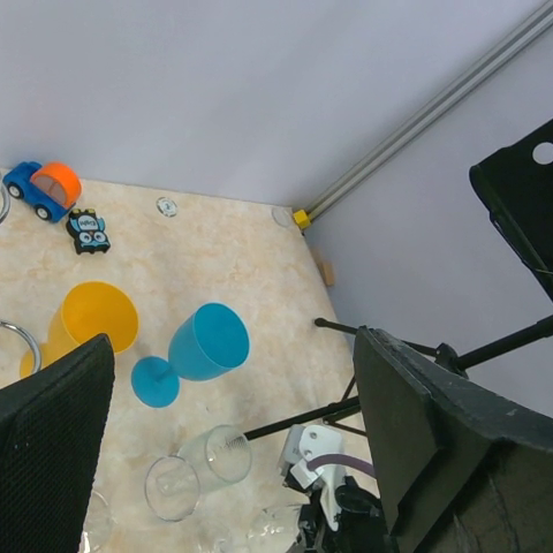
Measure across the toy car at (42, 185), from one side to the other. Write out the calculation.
Actual span: about 7.2 cm
Opposite edges: (29, 203), (59, 164)
Span in pixels = sqrt((59 - 29)^2 + (203 - 164)^2) = 49 px
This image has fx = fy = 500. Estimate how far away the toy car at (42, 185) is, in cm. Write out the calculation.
Depth = focal length * actual span / span in pixels = 500 * 7.2 / 49 = 73.5 cm
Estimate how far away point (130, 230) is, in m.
0.811
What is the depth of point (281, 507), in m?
0.714
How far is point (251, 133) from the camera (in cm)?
84.5
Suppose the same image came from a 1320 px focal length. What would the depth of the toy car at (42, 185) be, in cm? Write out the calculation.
Depth = focal length * actual span / span in pixels = 1320 * 7.2 / 49 = 194.0 cm
